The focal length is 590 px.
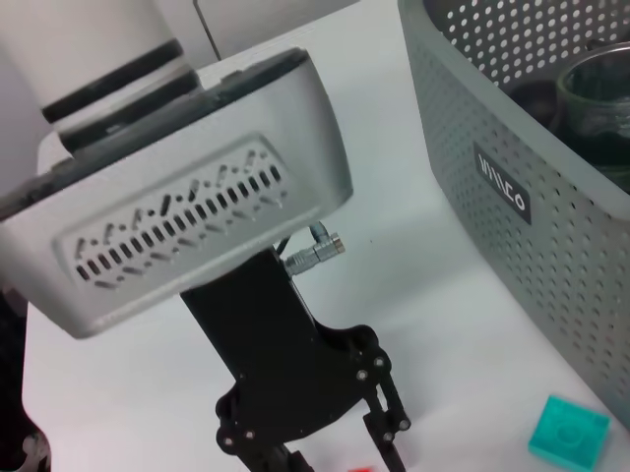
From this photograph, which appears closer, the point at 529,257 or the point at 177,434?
the point at 529,257

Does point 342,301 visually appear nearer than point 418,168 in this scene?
Yes

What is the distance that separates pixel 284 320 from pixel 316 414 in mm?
52

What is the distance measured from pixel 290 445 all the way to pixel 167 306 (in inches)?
6.40

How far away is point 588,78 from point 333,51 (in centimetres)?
33.1

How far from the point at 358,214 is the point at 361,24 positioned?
0.312 meters

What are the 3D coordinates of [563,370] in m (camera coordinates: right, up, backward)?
(0.136, -0.074, -0.339)

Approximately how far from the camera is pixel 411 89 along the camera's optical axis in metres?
0.567

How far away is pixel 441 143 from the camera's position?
0.395 metres

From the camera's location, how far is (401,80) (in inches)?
23.01

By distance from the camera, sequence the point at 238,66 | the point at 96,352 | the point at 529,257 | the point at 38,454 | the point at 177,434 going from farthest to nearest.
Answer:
the point at 38,454 > the point at 238,66 > the point at 96,352 > the point at 177,434 > the point at 529,257

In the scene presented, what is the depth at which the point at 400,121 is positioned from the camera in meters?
0.539

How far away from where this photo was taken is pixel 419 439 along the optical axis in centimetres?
33.5

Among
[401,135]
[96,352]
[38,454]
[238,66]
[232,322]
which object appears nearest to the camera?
[232,322]

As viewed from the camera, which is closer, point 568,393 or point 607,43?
point 568,393

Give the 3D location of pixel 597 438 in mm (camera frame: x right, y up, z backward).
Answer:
(137, -99, -300)

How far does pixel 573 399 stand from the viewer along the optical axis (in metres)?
0.327

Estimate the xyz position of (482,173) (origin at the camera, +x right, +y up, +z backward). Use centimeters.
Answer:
(8.9, 3.6, -33.0)

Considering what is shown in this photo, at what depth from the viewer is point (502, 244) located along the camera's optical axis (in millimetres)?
345

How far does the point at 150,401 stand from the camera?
1.327ft

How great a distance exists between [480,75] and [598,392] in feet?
0.570

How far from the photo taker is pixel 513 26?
0.455 meters

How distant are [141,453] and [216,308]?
212 mm
